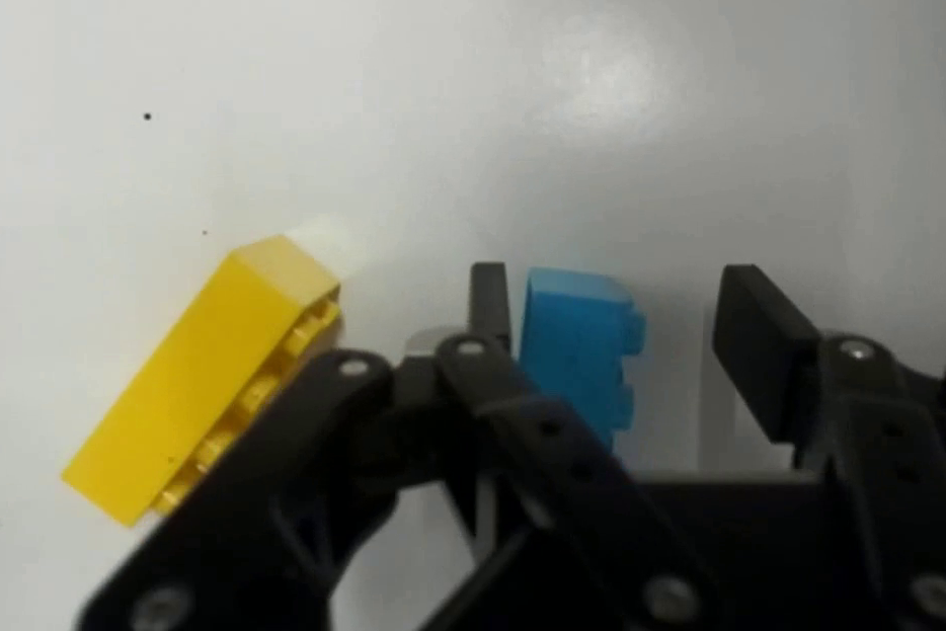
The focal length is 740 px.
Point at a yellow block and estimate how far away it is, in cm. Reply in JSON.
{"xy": [198, 392], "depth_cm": 15.3}
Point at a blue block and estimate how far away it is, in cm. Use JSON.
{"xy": [572, 348], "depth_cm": 14.5}
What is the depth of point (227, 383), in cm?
15.2
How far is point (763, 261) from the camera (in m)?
0.172
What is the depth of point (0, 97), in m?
0.179
